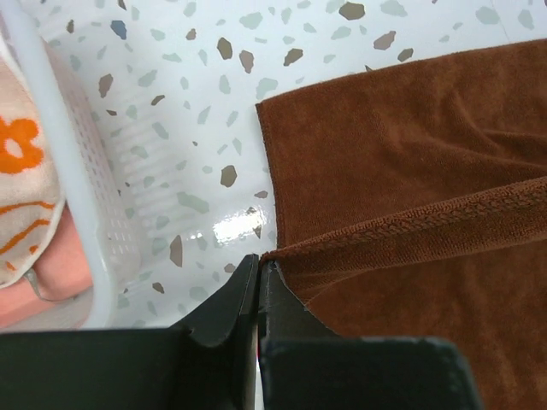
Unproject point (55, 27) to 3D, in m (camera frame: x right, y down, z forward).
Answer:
(-0.211, -0.170, 0.311)

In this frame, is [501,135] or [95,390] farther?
[501,135]

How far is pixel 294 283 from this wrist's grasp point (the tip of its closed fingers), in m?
0.03

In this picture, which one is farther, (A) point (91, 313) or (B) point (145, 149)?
(B) point (145, 149)

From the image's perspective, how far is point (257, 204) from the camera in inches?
11.16

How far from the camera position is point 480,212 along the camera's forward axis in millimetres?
153

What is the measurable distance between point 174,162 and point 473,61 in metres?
0.26

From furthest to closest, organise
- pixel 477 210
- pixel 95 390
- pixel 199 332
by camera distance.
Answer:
pixel 477 210, pixel 199 332, pixel 95 390

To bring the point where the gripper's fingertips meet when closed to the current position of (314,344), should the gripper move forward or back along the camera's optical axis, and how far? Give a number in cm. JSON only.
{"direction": "back", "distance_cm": 11.5}

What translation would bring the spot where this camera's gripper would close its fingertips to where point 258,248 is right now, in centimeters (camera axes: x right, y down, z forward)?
(-0.9, 1.0, 13.4)

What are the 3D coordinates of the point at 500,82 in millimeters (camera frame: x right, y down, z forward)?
(177, -100, 263)

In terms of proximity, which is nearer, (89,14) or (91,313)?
(91,313)

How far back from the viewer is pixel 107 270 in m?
0.19

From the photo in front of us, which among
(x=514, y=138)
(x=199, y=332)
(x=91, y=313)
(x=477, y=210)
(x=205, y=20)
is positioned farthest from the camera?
(x=205, y=20)

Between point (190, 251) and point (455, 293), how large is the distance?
8.64 inches

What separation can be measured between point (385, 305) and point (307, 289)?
0.401ft

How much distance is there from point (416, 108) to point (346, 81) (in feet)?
0.20

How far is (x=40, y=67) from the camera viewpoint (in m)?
0.20

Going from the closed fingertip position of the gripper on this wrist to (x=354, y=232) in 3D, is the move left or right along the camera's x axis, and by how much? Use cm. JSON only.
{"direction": "right", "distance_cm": 4.3}

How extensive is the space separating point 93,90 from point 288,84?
0.18 meters

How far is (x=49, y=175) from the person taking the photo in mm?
239

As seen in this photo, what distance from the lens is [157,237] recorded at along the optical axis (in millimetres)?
293

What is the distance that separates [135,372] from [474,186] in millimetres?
289

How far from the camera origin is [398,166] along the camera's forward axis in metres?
0.28

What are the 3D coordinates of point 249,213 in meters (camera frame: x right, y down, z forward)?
(-0.025, 0.005, 0.284)

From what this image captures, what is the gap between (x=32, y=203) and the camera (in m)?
0.24

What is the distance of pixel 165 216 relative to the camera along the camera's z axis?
0.961ft
